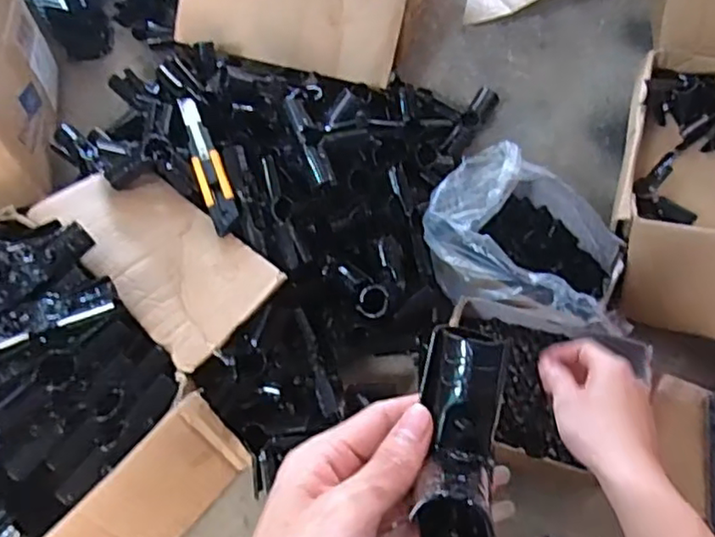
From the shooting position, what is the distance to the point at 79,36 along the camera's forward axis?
3.129ft

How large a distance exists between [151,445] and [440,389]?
15.91 inches

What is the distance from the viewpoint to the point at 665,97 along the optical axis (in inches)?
30.62

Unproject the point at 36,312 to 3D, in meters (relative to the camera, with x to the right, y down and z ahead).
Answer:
(-0.294, 0.039, 0.606)

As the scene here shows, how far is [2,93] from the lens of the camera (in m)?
0.738

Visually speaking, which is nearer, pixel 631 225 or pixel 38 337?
pixel 38 337

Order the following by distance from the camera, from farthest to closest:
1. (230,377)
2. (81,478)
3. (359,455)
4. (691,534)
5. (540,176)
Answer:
(540,176) > (230,377) > (81,478) > (691,534) > (359,455)

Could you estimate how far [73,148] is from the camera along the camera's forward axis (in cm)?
81.9

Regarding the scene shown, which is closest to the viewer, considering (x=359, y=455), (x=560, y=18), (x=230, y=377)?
(x=359, y=455)

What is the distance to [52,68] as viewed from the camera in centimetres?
91.3

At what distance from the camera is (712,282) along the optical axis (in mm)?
704

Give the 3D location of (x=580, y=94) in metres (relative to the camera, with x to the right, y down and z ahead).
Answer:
(0.341, -0.266, 0.941)

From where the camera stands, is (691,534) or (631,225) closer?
(691,534)

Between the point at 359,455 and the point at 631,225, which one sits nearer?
the point at 359,455

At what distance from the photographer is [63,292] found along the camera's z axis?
24.50 inches

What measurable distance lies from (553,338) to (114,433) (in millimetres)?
451

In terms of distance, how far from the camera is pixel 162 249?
0.691 m

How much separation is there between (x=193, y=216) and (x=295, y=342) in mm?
180

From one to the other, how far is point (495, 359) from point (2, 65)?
72.2 cm

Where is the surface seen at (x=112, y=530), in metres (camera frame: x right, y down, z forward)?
(-0.222, 0.237, 0.613)

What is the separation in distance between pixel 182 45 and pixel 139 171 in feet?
0.824

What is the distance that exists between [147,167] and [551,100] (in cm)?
58.4

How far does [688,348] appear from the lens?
2.562 feet
